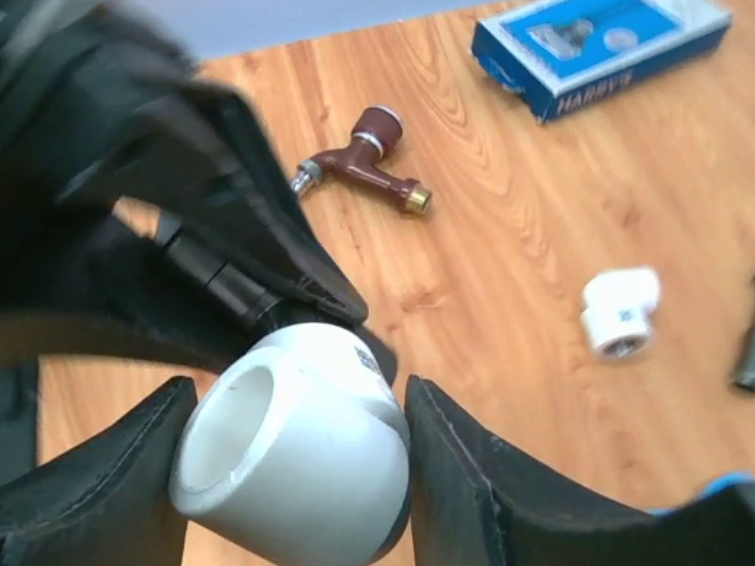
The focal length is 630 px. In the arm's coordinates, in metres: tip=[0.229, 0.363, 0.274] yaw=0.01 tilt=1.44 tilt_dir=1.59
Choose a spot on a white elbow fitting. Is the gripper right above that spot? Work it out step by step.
White elbow fitting: pixel (289, 470)
Spot straight below the gripper: (273, 393)
Offset right in the image ≈ 0.006 m
Offset up in the image ≈ -0.027 m
Image right, in the arm's axes = (cos(yaw), sin(yaw)) = (cos(0.01), sin(0.01)) = (1.000, 0.010)
Image up, in the arm's axes = (-sin(yaw), cos(yaw)) = (-0.010, 1.000)
Move = offset right × image right + offset up × image up = 0.006 × (1.000, 0.010) + (-0.027) × (-0.010, 1.000) = (0.006, -0.027) m
New position = tip + move = (0.229, 0.363) + (0.006, -0.027) = (0.235, 0.336) m
Length of the move = √(0.006² + (-0.027)²) = 0.028 m
Lined up (within 0.02 m)? 0.028 ≥ 0.02, so no
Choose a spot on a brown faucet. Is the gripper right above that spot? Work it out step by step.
Brown faucet: pixel (349, 163)
Spot straight below the gripper: (273, 393)
Offset right in the image ≈ 0.031 m
Offset up in the image ≈ 0.310 m
Image right, in the arm's axes = (cos(yaw), sin(yaw)) = (cos(0.01), sin(0.01)) = (1.000, 0.010)
Image up, in the arm's axes = (-sin(yaw), cos(yaw)) = (-0.010, 1.000)
Move = offset right × image right + offset up × image up = 0.031 × (1.000, 0.010) + 0.310 × (-0.010, 1.000) = (0.028, 0.310) m
New position = tip + move = (0.229, 0.363) + (0.028, 0.310) = (0.257, 0.673) m
Length of the move = √(0.028² + 0.310²) = 0.311 m
Lined up (within 0.02 m)? 0.311 ≥ 0.02, so no
